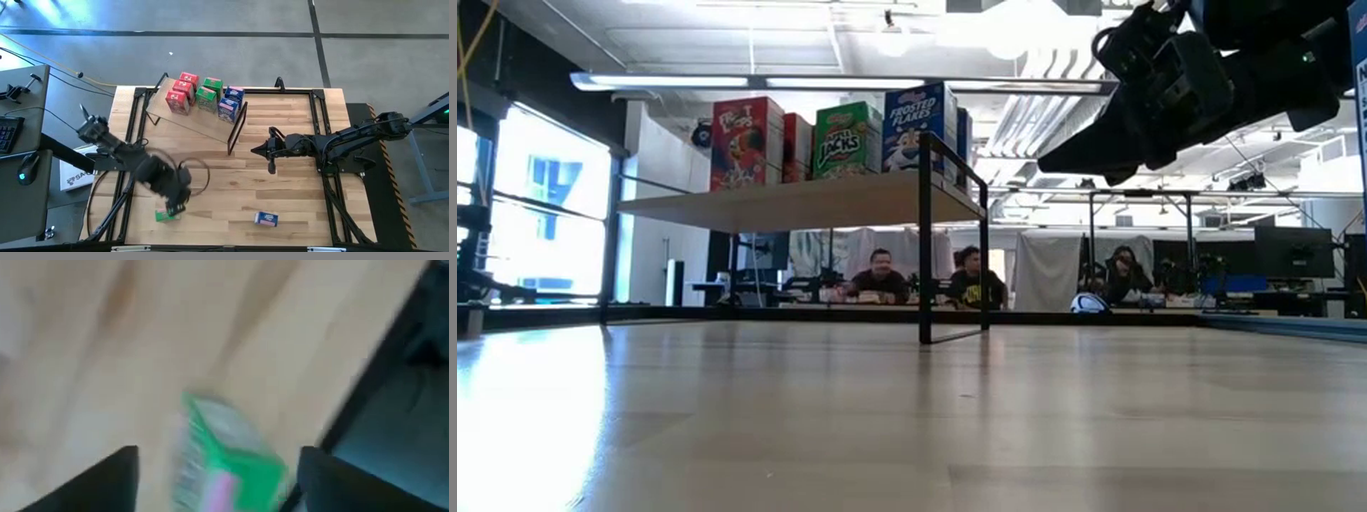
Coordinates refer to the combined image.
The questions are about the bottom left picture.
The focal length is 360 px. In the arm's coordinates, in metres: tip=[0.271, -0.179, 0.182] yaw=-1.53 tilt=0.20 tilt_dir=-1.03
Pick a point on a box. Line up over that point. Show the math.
Box: pixel (225, 497)
Going straight down, the gripper lands at: (161, 366)
Offset right in the picture ≈ 0.020 m
Offset up in the picture ≈ -0.053 m
Picture right, in the arm's axes = (cos(yaw), sin(yaw)) = (cos(-1.53), sin(-1.53)) = (0.041, -0.999)
Picture up, in the arm's axes = (-sin(yaw), cos(yaw)) = (0.999, 0.041)
Move = offset right × picture right + offset up × picture up = 0.020 × (0.041, -0.999) + (-0.053) × (0.999, 0.041) = (-0.052, -0.022) m
Target = tip + move = (0.271, -0.179) + (-0.052, -0.022) = (0.219, -0.201) m
Length of the move = √((-0.052)² + (-0.022)²) = 0.056 m
Lined up to begin with (within 0.02 m)? 0.056 ≥ 0.02, so no
